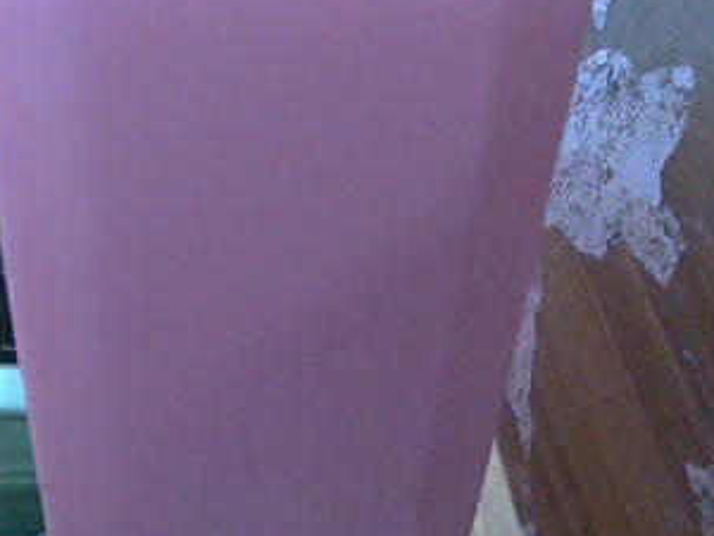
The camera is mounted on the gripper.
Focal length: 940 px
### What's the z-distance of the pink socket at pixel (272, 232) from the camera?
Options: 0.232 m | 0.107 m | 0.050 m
0.050 m

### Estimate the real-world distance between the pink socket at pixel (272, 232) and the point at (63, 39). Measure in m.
0.015 m.

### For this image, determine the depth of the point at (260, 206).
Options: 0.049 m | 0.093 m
0.049 m

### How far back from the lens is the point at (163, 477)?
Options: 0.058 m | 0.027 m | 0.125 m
0.058 m

